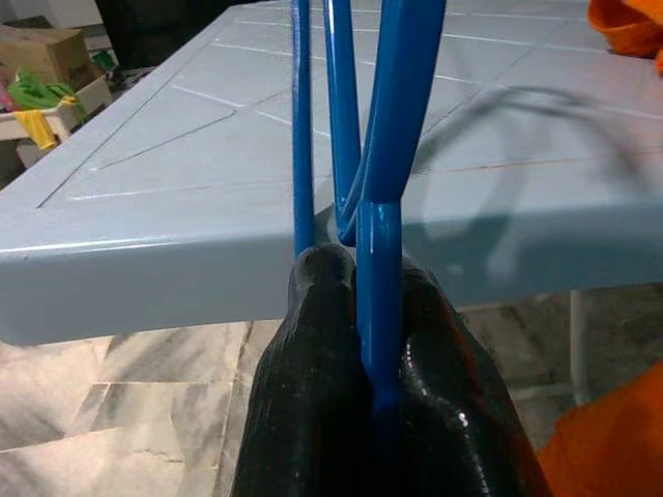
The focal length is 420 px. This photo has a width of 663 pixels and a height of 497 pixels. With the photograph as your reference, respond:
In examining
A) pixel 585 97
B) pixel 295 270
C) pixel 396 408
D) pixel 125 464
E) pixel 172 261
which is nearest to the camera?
pixel 396 408

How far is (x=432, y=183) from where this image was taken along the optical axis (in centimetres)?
16.6

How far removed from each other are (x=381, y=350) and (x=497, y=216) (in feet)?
0.347

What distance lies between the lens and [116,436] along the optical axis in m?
0.888

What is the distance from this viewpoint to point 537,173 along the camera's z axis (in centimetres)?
16.9

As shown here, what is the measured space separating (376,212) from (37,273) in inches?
5.80

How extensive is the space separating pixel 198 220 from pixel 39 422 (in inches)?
41.81

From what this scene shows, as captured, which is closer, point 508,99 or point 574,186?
point 574,186

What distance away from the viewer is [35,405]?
963 mm

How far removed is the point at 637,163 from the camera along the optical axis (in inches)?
6.67

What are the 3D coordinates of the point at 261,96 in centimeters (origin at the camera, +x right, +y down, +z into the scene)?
(-5.0, -10.1, 28.1)

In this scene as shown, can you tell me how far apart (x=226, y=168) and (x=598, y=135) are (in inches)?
6.75

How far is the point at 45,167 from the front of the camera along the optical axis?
21.0cm

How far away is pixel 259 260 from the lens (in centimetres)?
15.1

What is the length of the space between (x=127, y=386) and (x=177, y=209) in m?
0.976

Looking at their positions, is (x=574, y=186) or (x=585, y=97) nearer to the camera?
(x=574, y=186)

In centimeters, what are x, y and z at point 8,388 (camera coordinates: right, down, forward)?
(-78.4, 33.8, 100.3)

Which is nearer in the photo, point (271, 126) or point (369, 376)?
point (369, 376)

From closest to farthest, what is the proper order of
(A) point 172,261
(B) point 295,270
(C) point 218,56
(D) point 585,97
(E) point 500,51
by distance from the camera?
(B) point 295,270 < (A) point 172,261 < (D) point 585,97 < (E) point 500,51 < (C) point 218,56

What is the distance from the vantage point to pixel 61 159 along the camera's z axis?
0.710ft

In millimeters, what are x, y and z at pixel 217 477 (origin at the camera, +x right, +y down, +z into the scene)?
(-231, 448, 813)

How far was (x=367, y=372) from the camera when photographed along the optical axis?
0.061 meters

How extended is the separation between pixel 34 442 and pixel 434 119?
3.570ft
